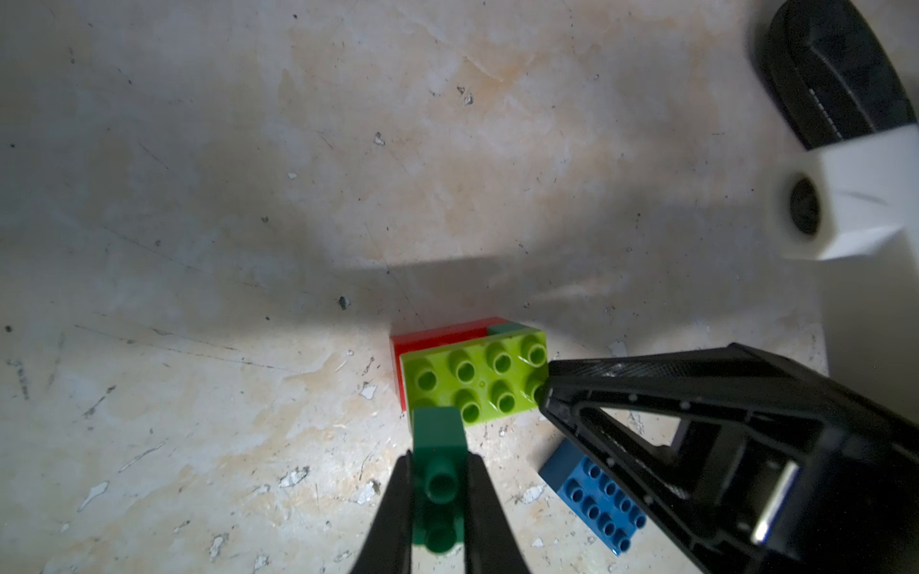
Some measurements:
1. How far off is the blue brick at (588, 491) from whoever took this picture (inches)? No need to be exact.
7
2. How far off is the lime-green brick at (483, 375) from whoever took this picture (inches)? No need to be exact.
5
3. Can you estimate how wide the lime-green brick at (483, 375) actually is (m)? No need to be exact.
0.03
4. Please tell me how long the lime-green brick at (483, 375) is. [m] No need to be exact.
0.06
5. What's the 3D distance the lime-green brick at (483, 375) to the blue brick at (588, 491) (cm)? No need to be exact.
11
